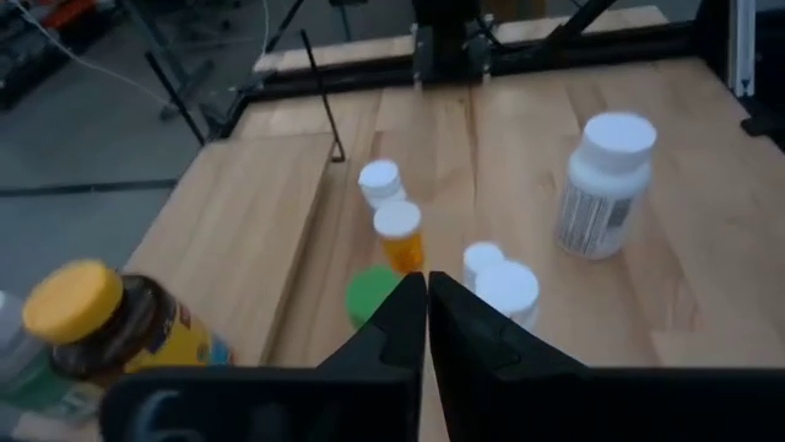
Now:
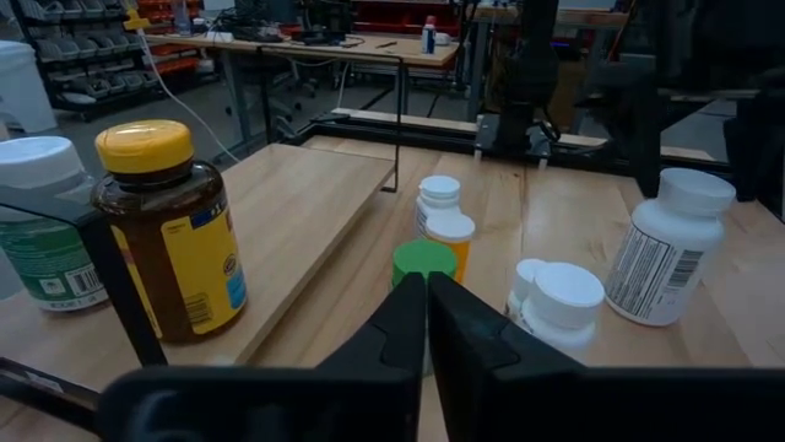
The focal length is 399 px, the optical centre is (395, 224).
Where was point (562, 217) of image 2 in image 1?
[511, 147]
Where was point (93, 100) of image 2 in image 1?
[3, 83]
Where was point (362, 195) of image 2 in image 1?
[311, 188]
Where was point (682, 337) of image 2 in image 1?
[627, 262]
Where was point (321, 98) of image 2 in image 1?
[248, 7]
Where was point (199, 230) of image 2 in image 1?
[159, 351]
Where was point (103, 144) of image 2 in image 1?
[32, 325]
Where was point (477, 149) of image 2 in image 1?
[417, 80]
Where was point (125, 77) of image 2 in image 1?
[23, 44]
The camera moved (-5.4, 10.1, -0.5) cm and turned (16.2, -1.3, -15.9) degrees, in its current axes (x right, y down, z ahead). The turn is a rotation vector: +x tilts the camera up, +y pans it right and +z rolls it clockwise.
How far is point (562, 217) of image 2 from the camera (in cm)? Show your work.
Match in image 1: (511, 147)
Lens distortion: small
Without the rotation = (511, 147) rotated by (-16.2, 1.3, 15.9) degrees = (522, 295)
Shift in y = 295 - 217 = 78 px
Pixels from centre = 295 - 224 = 71 px
Depth = (focal length * move down - pixels from centre * move ahead) / shift = (399 * 10.1 - 71 * (-0.5)) / 78 = (4029.9 - (-35.5)) / 78 = 4065.4 / 78 = 52.1 cm
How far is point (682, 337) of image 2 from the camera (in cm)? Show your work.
Match in image 1: (627, 262)
Lens distortion: small
Without the rotation = (627, 262) rotated by (-16.2, 1.3, 15.9) degrees = (624, 456)
Shift in y = 456 - 337 = 119 px
Pixels from centre = 456 - 224 = 232 px
Depth = (focal length * move down - pixels from centre * move ahead) / shift = (399 * 10.1 - 232 * (-0.5)) / 119 = (4029.9 - (-116)) / 119 = 4145.9 / 119 = 34.8 cm
